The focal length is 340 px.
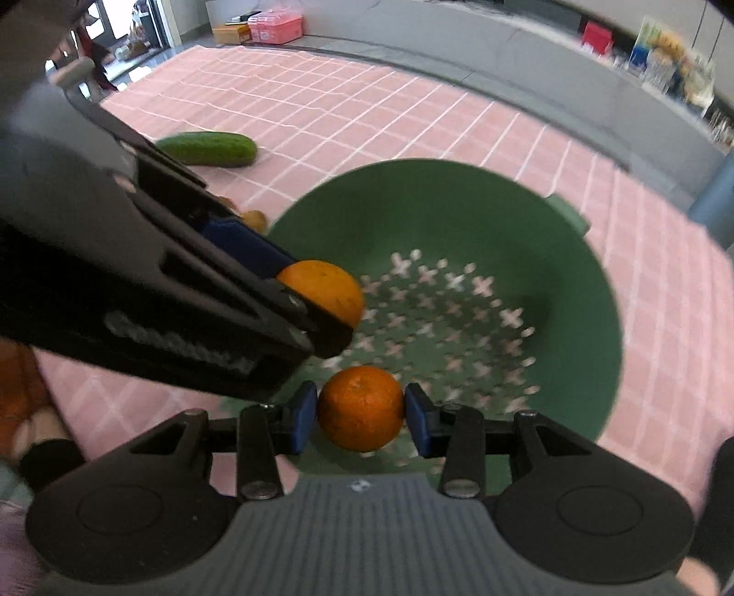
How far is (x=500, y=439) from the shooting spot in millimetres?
82

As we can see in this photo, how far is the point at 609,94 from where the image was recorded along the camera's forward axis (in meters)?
0.917

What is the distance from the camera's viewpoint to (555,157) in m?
0.320

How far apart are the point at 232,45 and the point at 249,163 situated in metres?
2.096

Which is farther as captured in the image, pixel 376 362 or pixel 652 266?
pixel 652 266

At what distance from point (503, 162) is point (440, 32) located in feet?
4.642

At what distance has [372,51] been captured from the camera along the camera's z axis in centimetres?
136.4

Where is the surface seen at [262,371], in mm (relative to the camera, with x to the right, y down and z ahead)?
(-28, 17, 93)

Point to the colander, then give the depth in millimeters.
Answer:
(574, 284), 177 millimeters

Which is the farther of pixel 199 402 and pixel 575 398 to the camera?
pixel 199 402

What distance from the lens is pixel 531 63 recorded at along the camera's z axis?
3.449 feet

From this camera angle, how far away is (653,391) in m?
0.198

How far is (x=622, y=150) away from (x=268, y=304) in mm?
1561

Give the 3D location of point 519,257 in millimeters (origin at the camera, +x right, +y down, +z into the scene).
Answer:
(102, -34, 207)

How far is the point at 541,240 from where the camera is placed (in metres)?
0.189

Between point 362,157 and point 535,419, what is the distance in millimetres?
298

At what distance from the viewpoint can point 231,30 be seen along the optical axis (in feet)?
4.921

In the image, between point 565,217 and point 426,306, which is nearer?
point 565,217
